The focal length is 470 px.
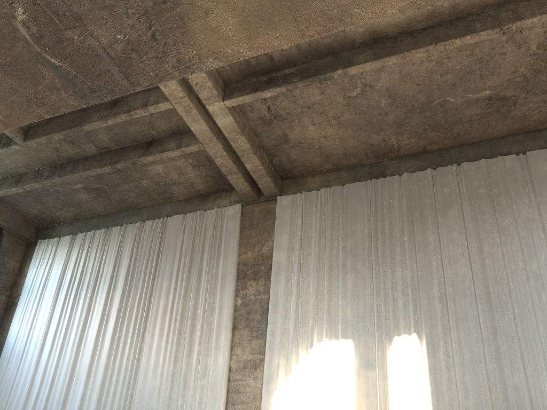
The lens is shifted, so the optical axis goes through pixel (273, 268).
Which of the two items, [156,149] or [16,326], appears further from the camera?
[16,326]

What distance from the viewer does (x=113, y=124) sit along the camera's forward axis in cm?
1180

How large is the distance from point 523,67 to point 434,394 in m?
6.91

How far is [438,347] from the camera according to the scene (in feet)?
31.6

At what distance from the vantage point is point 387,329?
10.2 m

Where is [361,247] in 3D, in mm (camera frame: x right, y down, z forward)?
(2130, -506, 11313)

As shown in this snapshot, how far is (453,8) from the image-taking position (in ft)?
28.3

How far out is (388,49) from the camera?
907 cm

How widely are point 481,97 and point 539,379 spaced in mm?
6088

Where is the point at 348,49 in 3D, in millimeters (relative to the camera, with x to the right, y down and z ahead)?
(1517, -4429, 9486)

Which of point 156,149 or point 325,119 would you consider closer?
point 325,119

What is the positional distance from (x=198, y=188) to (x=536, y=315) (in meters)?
9.40

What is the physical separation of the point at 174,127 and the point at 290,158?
310cm

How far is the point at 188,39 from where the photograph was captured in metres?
3.22

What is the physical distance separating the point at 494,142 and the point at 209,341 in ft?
28.0

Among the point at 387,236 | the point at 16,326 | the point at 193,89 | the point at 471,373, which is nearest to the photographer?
the point at 471,373

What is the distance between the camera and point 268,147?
12.2m

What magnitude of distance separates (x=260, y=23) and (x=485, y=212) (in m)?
8.91

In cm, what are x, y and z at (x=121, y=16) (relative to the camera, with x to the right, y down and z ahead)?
(-100, -166, 310)

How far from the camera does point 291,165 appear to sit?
1281cm

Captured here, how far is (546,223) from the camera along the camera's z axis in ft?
32.6

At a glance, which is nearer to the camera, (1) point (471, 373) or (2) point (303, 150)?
(1) point (471, 373)

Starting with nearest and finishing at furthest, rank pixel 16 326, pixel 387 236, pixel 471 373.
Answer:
1. pixel 471 373
2. pixel 387 236
3. pixel 16 326
